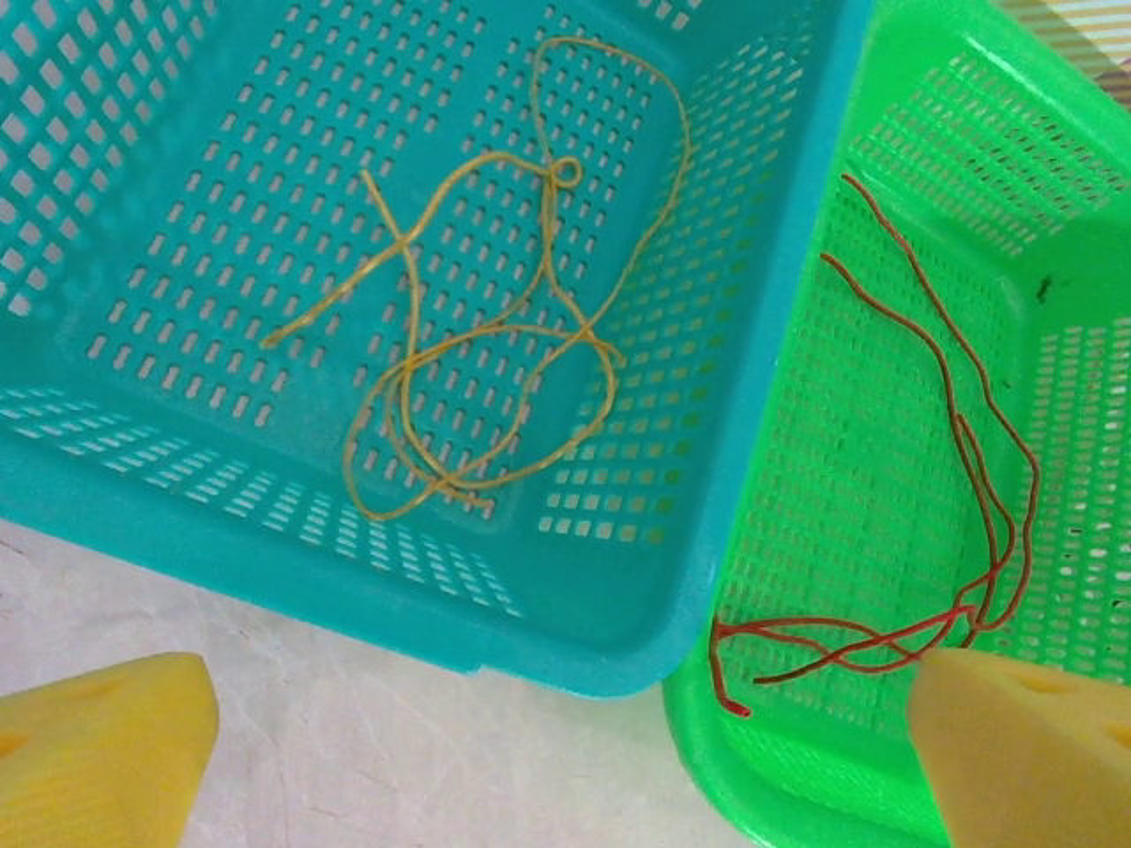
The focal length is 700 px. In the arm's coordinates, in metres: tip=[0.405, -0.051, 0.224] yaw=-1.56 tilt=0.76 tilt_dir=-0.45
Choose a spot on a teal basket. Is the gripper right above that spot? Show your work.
Teal basket: at (354, 566)
Going straight down, the gripper lands at: (414, 633)
Error right in the image: about -0.016 m
Error up in the image: about 0.017 m
Image right, in the arm's axes = (cos(yaw), sin(yaw)) = (cos(-1.56), sin(-1.56)) = (0.011, -1.000)
Image up, in the arm's axes = (-sin(yaw), cos(yaw)) = (1.000, 0.011)
Move = error right * image right + error up * image up = -0.016 * (0.011, -1.000) + 0.017 * (1.000, 0.011) = (0.017, 0.016) m
Goal = tip + move = (0.405, -0.051) + (0.017, 0.016) = (0.422, -0.035) m
Length of the move = sqrt(0.017^2 + 0.016^2) = 0.023 m
Lined up (within 0.02 m)? 0.023 >= 0.02, so no
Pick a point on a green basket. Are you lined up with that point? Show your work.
Green basket: at (919, 106)
Going straight down, the gripper lands at: (414, 633)
Error right in the image: about 0.258 m
Error up in the image: about 0.250 m
Image right, in the arm's axes = (cos(yaw), sin(yaw)) = (cos(-1.56), sin(-1.56)) = (0.011, -1.000)
Image up, in the arm's axes = (-sin(yaw), cos(yaw)) = (1.000, 0.011)
Move = error right * image right + error up * image up = 0.258 * (0.011, -1.000) + 0.250 * (1.000, 0.011) = (0.253, -0.255) m
Goal = tip + move = (0.405, -0.051) + (0.253, -0.255) = (0.658, -0.306) m
Length of the move = sqrt(0.253^2 + (-0.255)^2) = 0.359 m
Lined up (within 0.02 m)? 0.359 >= 0.02, so no
